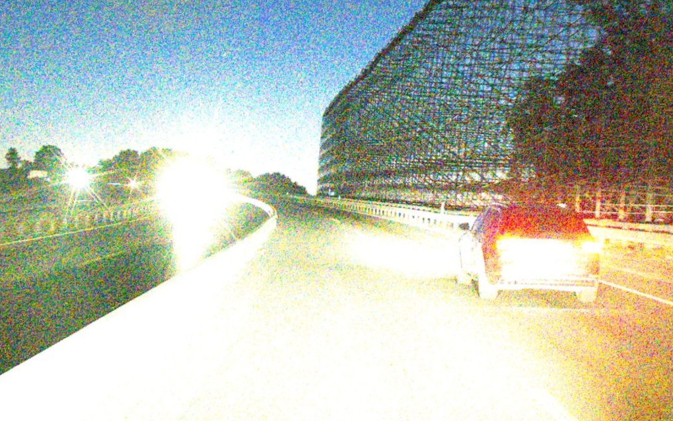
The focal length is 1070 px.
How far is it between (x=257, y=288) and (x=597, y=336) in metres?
6.73

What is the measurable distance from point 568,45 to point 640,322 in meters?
40.5

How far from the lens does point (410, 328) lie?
41.0ft

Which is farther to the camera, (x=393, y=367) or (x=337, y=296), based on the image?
(x=337, y=296)

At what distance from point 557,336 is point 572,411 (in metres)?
4.59

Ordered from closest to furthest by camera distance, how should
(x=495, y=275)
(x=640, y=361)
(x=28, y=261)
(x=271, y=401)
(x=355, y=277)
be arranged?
(x=271, y=401)
(x=640, y=361)
(x=495, y=275)
(x=355, y=277)
(x=28, y=261)

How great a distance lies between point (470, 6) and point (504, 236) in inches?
2283

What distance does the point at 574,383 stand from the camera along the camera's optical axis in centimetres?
913

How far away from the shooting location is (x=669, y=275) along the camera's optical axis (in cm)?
2245

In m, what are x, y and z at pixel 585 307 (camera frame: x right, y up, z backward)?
(3.66, -1.36, -15.58)

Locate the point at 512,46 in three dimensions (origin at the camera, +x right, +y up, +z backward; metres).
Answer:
(9.14, 8.15, -55.17)

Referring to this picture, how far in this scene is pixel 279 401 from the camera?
26.7ft

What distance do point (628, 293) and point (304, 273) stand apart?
20.5ft

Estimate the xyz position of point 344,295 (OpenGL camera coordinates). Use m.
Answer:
(0.13, -1.25, -16.57)

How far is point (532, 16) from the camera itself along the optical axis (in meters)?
52.8

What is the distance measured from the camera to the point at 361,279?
63.9ft

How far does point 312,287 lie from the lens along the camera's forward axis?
17778 millimetres

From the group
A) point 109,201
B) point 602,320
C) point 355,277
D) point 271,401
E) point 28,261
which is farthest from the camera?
point 109,201

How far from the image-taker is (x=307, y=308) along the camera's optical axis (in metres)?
14.7

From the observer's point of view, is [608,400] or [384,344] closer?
[608,400]

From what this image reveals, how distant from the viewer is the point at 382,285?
60.4ft

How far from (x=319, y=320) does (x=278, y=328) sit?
832mm

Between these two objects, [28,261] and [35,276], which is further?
[28,261]
